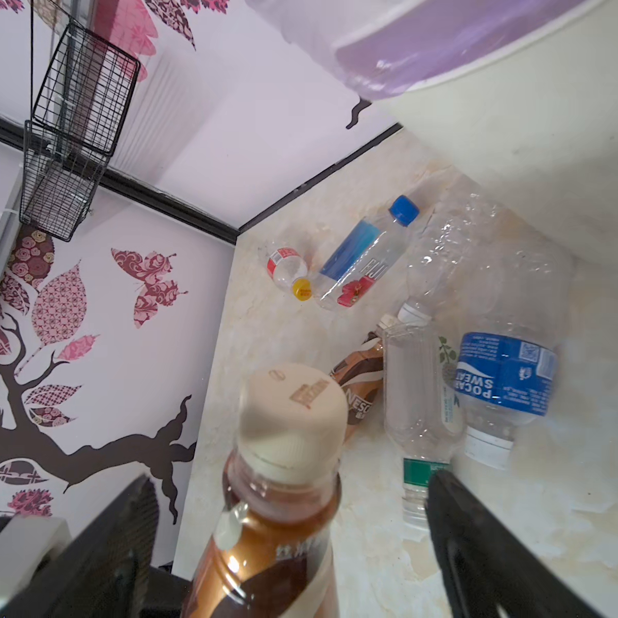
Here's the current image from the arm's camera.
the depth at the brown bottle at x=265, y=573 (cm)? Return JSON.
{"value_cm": 10.5}

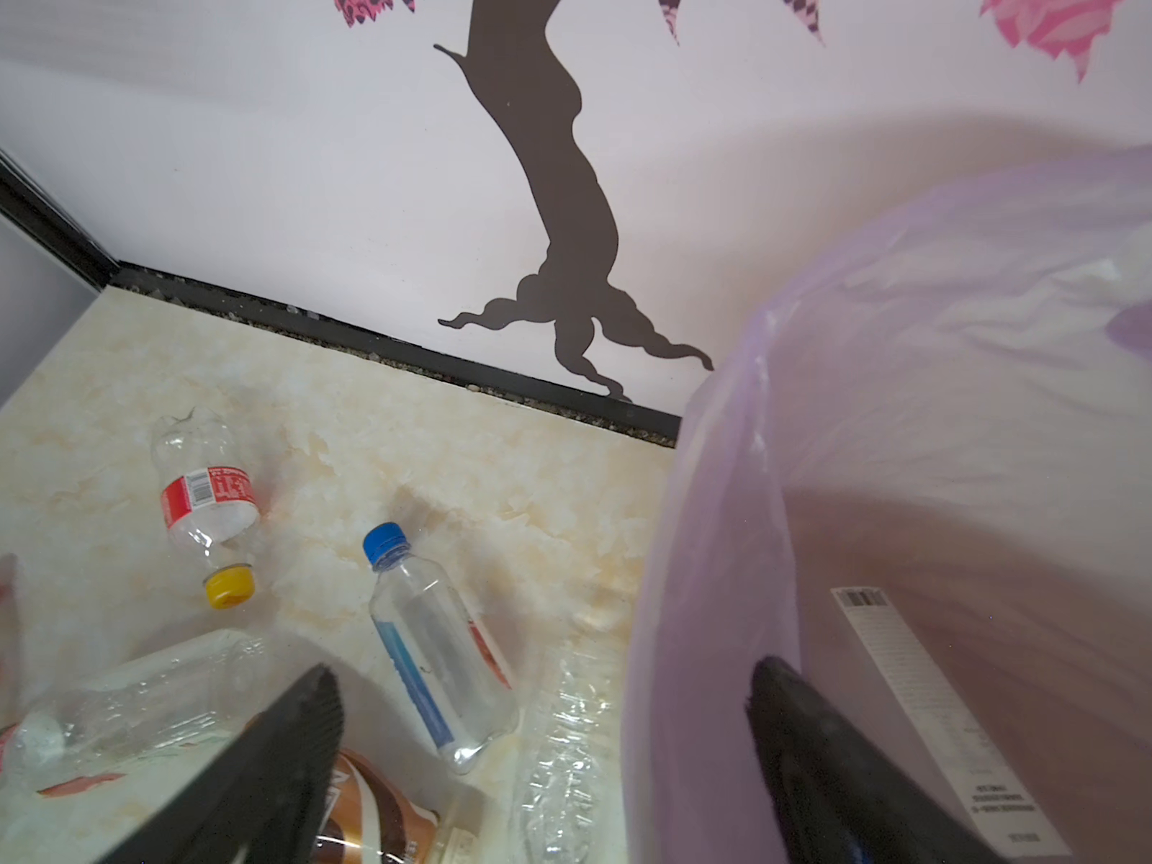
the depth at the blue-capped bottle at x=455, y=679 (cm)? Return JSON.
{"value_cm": 30.9}

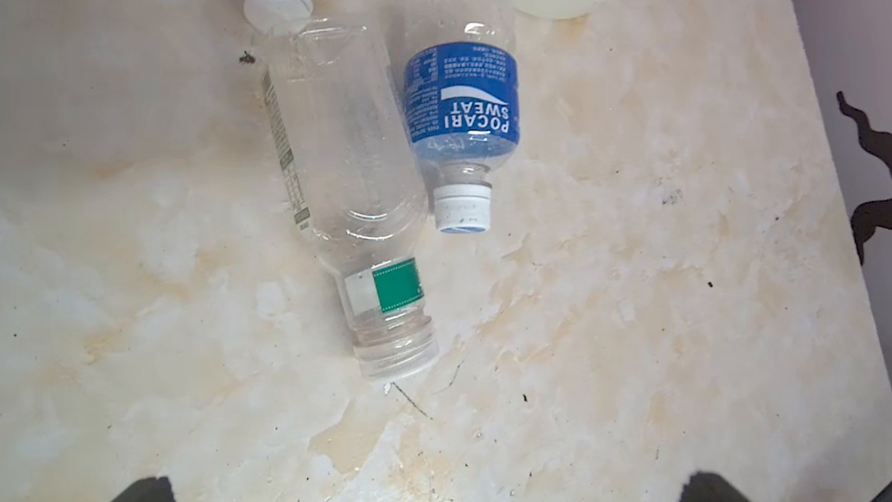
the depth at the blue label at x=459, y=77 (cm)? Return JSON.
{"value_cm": 27.5}

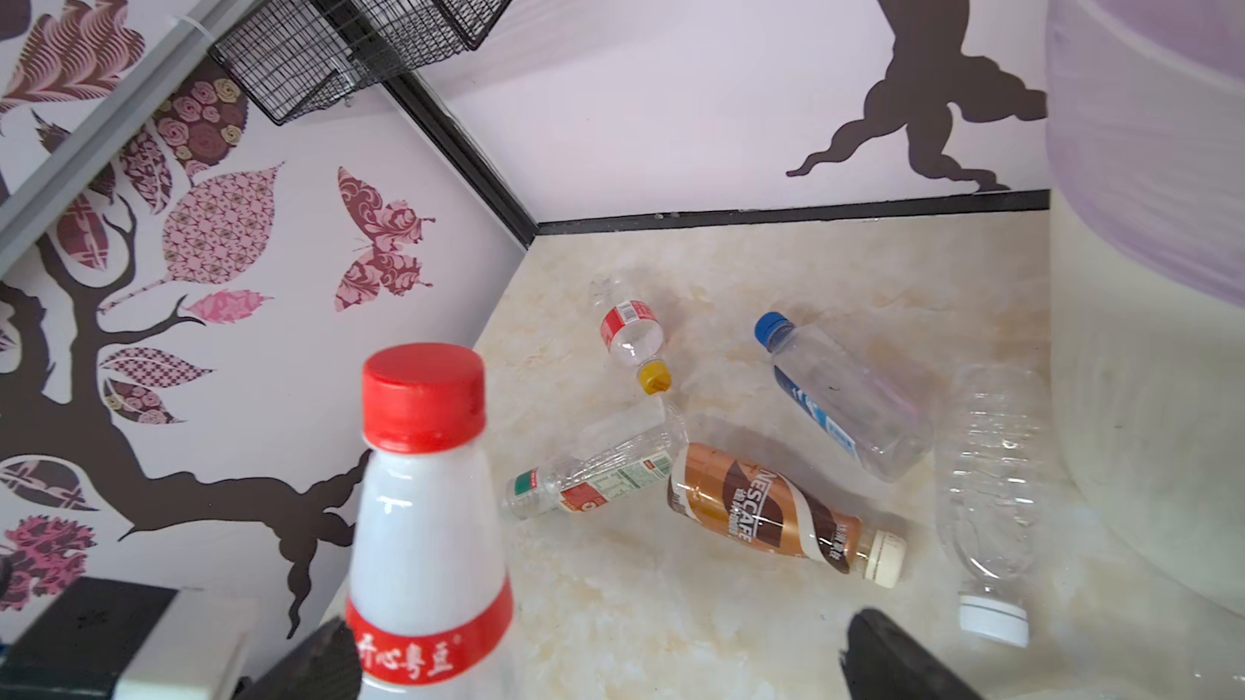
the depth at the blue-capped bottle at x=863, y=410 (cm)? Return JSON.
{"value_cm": 36.5}

